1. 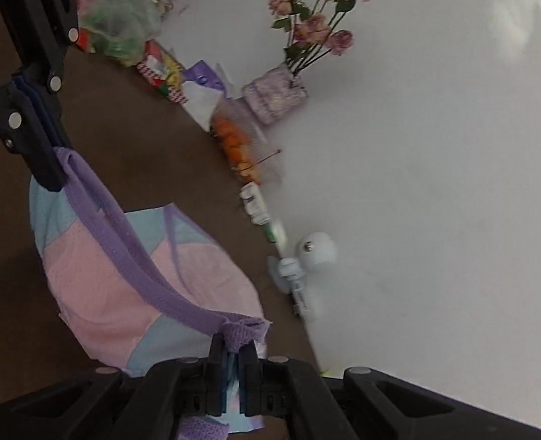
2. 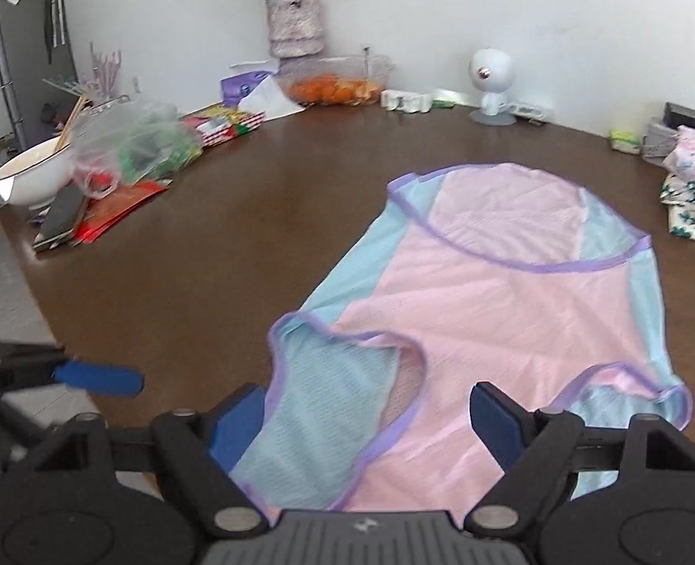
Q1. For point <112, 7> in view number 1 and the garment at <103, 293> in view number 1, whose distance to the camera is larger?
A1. point <112, 7> in view number 1

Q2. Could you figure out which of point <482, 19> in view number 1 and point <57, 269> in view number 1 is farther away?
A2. point <482, 19> in view number 1

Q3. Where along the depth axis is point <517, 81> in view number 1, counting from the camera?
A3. 75.9cm

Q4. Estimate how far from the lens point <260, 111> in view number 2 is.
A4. 84.1cm

